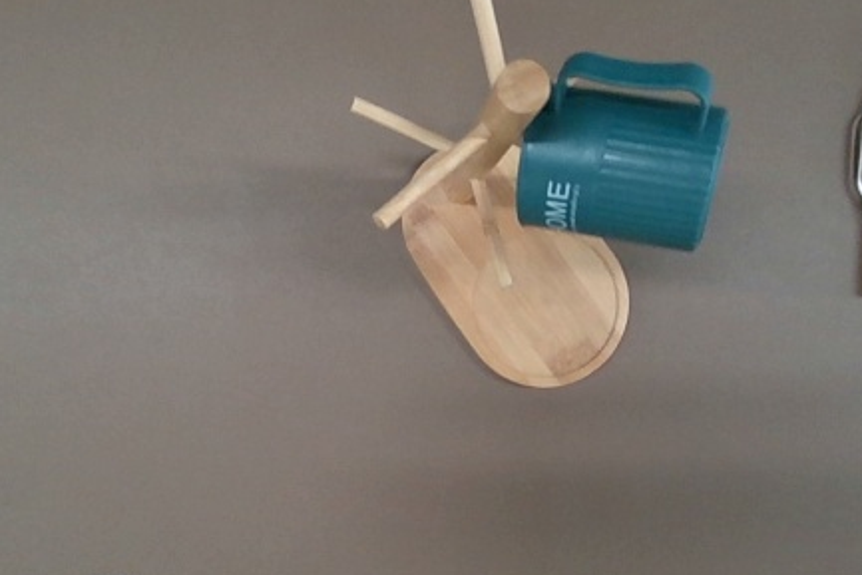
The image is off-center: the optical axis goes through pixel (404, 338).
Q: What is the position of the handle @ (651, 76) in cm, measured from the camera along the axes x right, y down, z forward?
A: (12.0, -12.7, 37.2)
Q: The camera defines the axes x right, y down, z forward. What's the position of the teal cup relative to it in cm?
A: (10.9, -8.9, 38.5)
